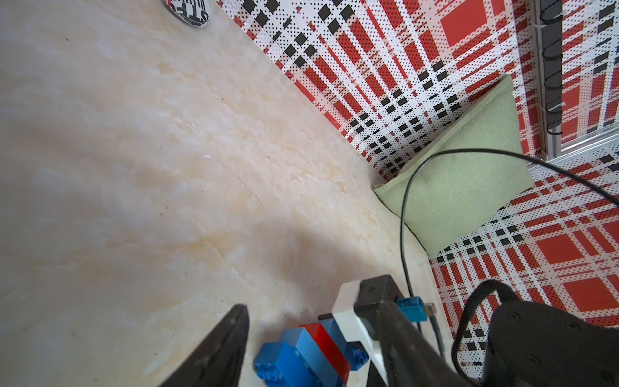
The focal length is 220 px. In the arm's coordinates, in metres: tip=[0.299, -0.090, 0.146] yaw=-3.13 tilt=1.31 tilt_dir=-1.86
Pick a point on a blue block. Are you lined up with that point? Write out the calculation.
Blue block: at (280, 368)
Spot straight below the gripper: (179, 347)
Gap right in the image ≈ 0.076 m
Gap up in the image ≈ -0.011 m
Image right, in the arm's axes = (cos(yaw), sin(yaw)) = (cos(-3.13), sin(-3.13)) = (-1.000, -0.012)
Image up, in the arm's axes = (-sin(yaw), cos(yaw)) = (0.012, -1.000)
Move = gap right * image right + gap up * image up = 0.076 * (-1.000, -0.012) + (-0.011) * (0.012, -1.000) = (-0.076, 0.010) m
New position = tip + move = (0.299, -0.090) + (-0.076, 0.010) = (0.223, -0.080) m
Distance to move = sqrt((-0.076)^2 + 0.010^2) = 0.077 m
Lined up (within 0.02 m)? 0.077 >= 0.02, so no
